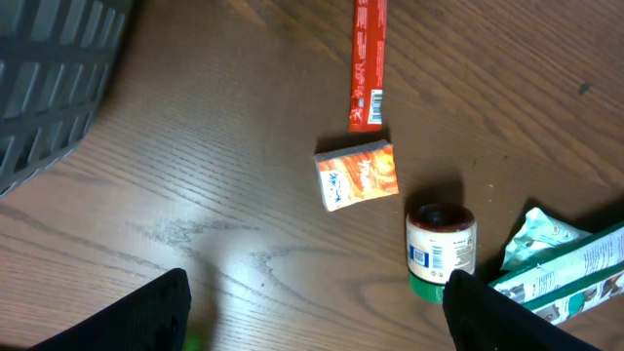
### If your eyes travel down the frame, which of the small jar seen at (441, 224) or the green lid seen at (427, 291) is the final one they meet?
The green lid

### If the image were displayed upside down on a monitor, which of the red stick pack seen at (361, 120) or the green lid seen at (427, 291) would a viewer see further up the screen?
The green lid

